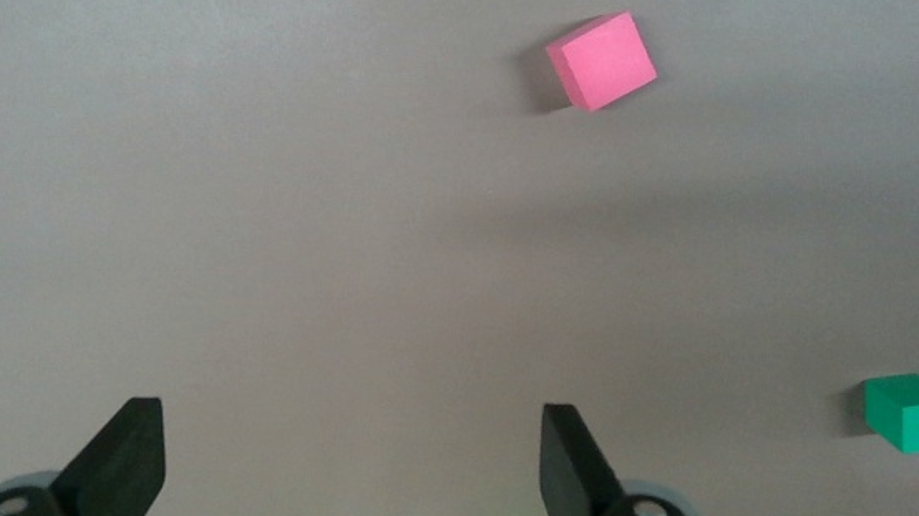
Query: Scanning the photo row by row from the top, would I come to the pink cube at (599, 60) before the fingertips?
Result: Yes.
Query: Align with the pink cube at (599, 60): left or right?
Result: Right.
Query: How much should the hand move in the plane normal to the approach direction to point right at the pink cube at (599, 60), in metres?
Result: 0.17 m right, 0.14 m up.
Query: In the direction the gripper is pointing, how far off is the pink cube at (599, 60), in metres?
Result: 0.36 m.
